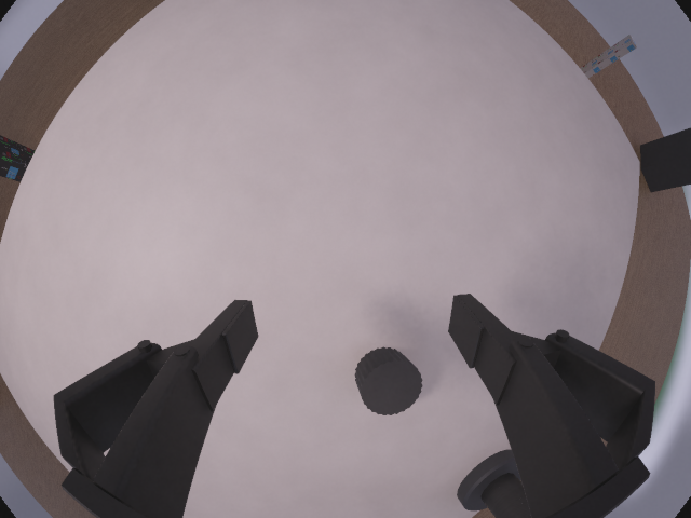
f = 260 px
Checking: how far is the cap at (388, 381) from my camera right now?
15.6 centimetres
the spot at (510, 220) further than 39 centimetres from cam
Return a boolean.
false
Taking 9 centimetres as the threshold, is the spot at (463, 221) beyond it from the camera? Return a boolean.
true
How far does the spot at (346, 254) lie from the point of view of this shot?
18.3 centimetres
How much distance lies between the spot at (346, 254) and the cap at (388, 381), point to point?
9.2 centimetres
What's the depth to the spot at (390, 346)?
18.5 centimetres
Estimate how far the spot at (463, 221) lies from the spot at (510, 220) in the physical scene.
5.3 centimetres
